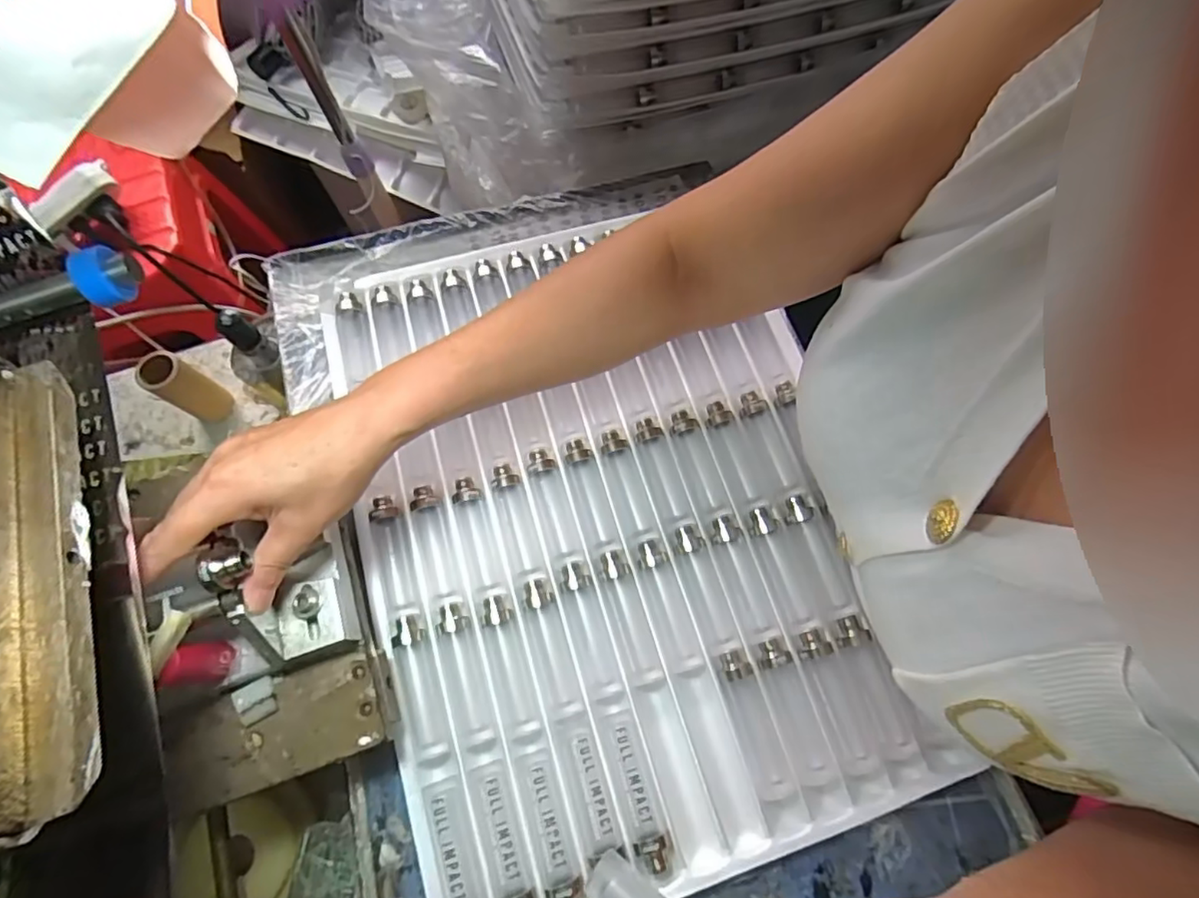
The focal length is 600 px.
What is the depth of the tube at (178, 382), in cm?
47.8
